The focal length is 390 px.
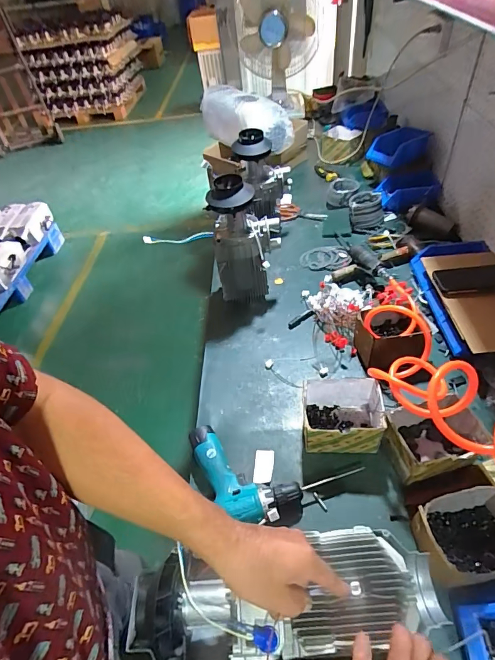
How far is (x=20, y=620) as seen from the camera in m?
0.257

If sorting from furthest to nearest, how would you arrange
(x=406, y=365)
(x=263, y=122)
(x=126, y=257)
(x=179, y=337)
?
(x=126, y=257) → (x=179, y=337) → (x=263, y=122) → (x=406, y=365)

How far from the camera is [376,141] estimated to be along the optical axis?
1335mm

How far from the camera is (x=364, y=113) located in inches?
71.12

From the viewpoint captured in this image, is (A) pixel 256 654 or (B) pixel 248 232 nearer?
(A) pixel 256 654

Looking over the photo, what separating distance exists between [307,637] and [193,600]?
0.486 feet

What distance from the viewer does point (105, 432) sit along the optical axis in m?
0.390

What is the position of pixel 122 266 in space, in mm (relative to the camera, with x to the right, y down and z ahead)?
(-749, -381, 2339)

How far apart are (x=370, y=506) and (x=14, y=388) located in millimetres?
595

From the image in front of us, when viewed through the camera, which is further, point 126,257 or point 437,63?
point 126,257

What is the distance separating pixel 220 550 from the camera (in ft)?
1.247

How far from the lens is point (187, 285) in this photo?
2.338 meters

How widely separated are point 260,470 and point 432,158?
1163mm

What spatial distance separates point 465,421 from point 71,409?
62.3 cm

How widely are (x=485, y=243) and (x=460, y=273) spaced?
0.200 m

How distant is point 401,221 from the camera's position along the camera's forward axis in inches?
49.30

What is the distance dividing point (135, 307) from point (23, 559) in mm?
1920

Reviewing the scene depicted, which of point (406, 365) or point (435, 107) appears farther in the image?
point (435, 107)

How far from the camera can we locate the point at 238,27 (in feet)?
6.213

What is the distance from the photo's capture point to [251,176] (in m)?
1.111

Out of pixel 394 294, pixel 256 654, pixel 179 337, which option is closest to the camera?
pixel 256 654

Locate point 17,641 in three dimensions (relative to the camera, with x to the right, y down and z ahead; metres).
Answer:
(-0.152, 0.207, 0.257)

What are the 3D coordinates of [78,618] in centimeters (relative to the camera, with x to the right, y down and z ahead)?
(-13.7, 23.4, 31.2)
